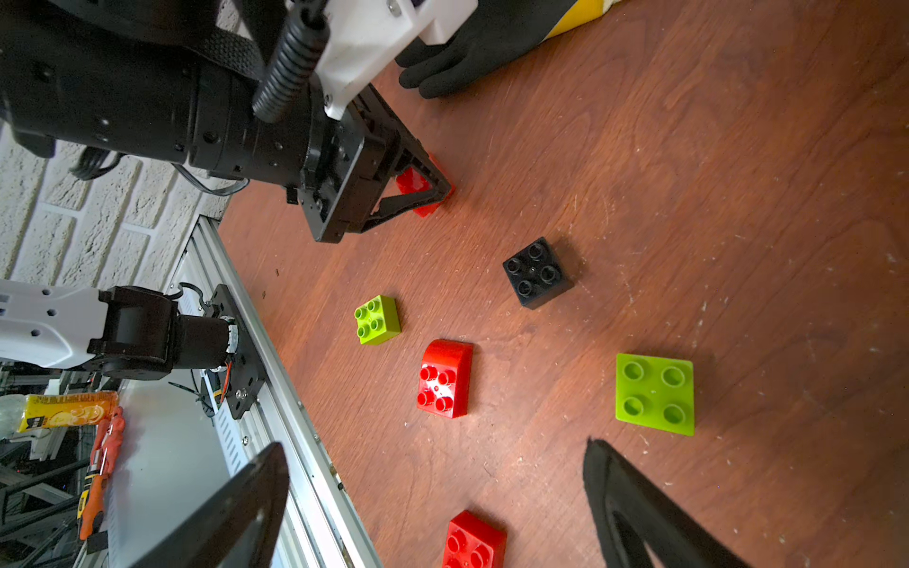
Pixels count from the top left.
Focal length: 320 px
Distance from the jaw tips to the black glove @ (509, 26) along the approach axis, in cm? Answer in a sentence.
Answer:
Looking down the gripper's axis, the fingertips are behind the black glove @ (509, 26) by 23.7cm.
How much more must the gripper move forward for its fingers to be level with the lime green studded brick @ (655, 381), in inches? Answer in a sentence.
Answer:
Along where the gripper points, the separation between its tips and the lime green studded brick @ (655, 381) is 2.2in.
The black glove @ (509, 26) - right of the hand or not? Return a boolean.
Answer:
True
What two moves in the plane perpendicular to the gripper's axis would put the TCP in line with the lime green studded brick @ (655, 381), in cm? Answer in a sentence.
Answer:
Aligning the claw with the lime green studded brick @ (655, 381) in the end effector's frame takes 10.3cm to the right and 2.2cm down.
